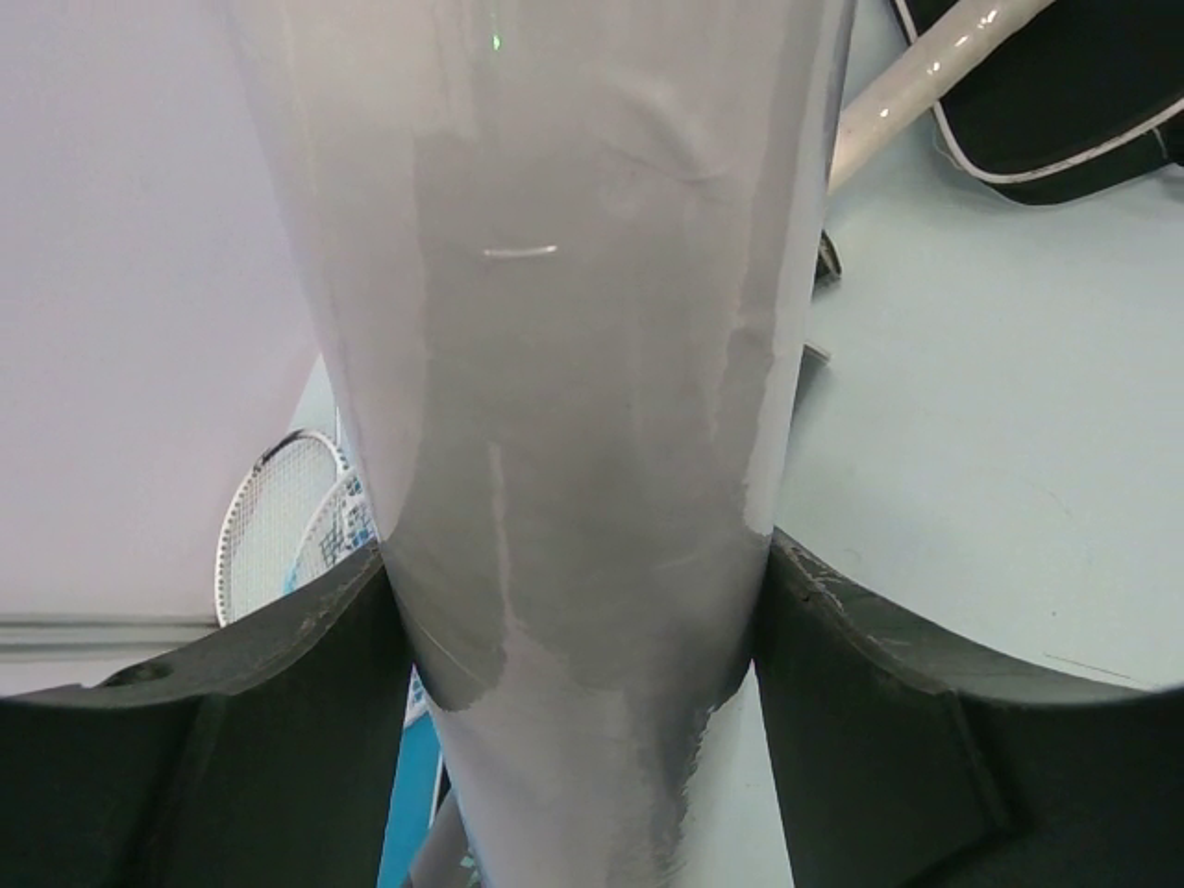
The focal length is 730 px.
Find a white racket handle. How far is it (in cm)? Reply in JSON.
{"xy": [861, 119], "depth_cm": 32.3}
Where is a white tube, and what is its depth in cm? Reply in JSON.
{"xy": [544, 198], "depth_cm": 6.9}
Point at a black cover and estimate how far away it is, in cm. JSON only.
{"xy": [1083, 82], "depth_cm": 28.2}
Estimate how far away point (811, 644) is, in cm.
10.2
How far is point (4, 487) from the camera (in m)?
0.589
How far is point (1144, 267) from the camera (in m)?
0.273
